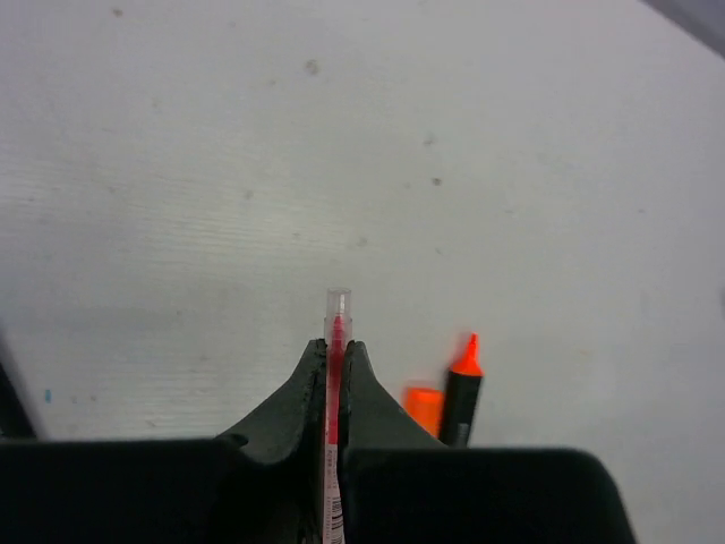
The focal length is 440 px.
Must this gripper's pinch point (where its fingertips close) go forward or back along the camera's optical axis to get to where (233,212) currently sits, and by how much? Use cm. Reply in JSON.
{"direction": "forward", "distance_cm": 7.9}

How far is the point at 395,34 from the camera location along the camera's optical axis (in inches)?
10.33

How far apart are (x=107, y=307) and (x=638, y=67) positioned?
0.438 meters

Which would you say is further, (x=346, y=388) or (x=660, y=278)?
(x=660, y=278)

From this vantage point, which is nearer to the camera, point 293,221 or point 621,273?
point 293,221

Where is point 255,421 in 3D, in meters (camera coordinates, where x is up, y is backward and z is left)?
(-0.027, -0.082, 0.021)

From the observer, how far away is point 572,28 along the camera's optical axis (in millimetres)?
333

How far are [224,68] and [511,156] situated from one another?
0.653 feet

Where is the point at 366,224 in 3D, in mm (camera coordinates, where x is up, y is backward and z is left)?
(30, -264, 2)

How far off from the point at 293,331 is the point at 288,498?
204 mm

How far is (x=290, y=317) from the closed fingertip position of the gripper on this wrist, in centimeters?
10.5

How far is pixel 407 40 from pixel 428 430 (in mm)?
245

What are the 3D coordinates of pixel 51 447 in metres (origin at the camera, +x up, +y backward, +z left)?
(-0.013, -0.033, 0.024)

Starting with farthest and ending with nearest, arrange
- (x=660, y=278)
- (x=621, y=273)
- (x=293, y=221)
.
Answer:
(x=660, y=278)
(x=621, y=273)
(x=293, y=221)

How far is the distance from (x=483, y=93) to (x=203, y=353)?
241mm

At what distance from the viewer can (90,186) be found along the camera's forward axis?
0.644 feet

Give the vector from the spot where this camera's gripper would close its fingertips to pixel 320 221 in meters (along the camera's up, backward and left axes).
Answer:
(0.055, -0.102, 0.020)

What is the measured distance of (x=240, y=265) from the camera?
0.759 feet

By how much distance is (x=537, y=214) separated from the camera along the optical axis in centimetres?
33.2

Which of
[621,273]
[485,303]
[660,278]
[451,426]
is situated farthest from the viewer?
[660,278]

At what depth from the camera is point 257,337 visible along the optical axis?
0.239 metres

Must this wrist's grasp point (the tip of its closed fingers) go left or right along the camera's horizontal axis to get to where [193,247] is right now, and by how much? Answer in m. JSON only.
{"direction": "left", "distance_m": 0.080}

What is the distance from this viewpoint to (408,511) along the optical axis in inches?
1.20

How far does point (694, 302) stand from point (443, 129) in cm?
35.9

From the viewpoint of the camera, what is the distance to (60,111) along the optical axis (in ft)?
0.619

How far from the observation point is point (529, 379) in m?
0.344

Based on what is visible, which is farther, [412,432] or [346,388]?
[346,388]
